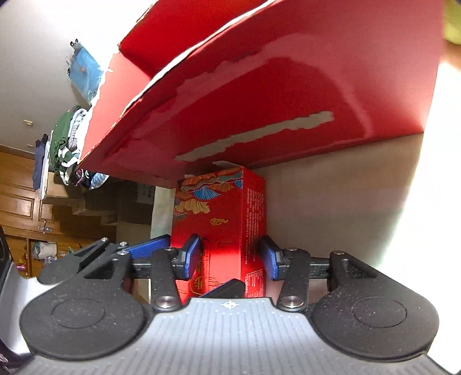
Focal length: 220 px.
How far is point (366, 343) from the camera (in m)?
0.03
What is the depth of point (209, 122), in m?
0.11
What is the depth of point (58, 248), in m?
1.74
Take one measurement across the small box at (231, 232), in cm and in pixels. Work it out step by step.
True span ~ 7.6 cm
Opposite edges: (171, 234), (265, 232)
Span in pixels = sqrt((265 - 171)**2 + (234 - 232)**2) = 94 px
